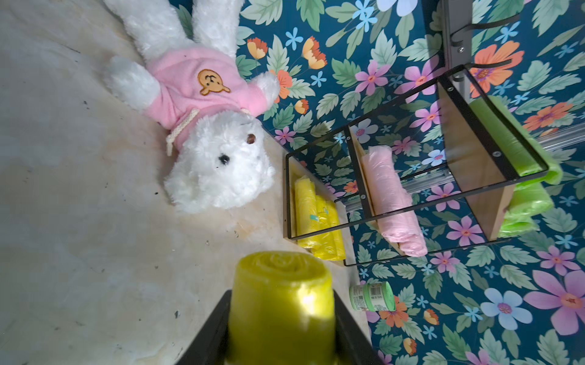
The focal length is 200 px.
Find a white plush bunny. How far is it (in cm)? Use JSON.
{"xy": [189, 90], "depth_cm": 24.5}
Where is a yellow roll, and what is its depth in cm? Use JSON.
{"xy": [281, 322], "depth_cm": 6.5}
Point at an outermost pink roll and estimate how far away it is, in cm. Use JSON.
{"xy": [401, 231], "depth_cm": 32.8}
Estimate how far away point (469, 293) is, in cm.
59.4
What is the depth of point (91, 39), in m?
0.237
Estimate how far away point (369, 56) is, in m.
0.418
